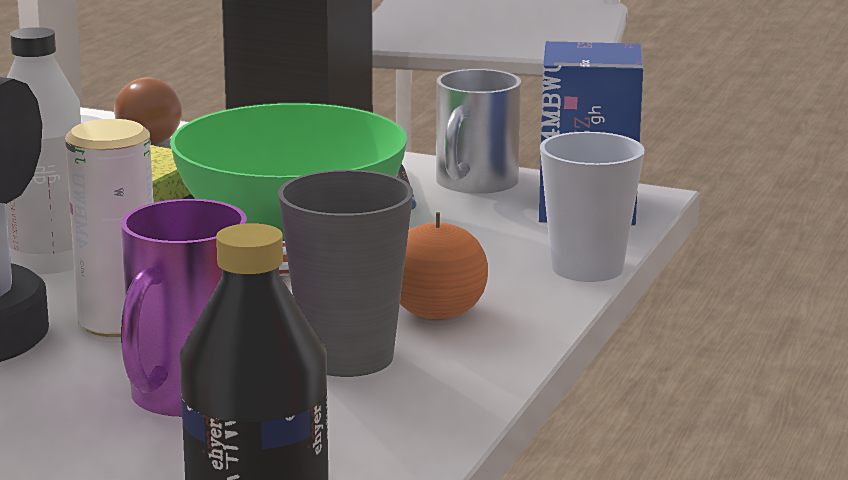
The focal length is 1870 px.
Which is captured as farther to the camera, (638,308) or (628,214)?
(638,308)

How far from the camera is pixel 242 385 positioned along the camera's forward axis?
33.01 inches

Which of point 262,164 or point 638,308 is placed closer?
point 262,164

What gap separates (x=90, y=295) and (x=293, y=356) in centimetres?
38.5

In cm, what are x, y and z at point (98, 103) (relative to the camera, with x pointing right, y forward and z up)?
(-75.4, 432.0, 31.6)

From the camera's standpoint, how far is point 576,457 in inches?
106.75

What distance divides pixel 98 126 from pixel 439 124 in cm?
35.8

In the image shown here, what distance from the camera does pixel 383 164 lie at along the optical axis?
1340mm

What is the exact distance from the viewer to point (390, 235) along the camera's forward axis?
1123 mm

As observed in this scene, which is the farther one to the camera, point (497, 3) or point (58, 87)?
point (497, 3)

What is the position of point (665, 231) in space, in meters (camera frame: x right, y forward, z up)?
(0.180, 1.394, 0.006)

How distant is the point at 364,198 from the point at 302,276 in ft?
0.249

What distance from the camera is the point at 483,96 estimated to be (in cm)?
143.9

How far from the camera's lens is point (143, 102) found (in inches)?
60.71

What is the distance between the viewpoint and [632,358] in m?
3.030

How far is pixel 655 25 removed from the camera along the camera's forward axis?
5001 millimetres

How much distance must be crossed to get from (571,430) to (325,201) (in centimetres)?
166.5
